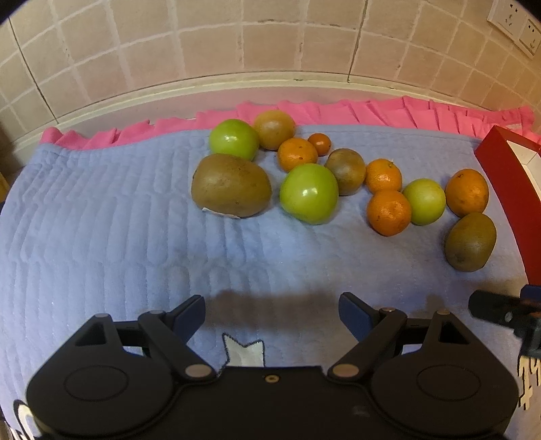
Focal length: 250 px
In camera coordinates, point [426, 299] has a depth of 18.8 centimeters.
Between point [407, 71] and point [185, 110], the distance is 32.6 centimeters.
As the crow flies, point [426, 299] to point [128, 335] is 22.1 centimeters.
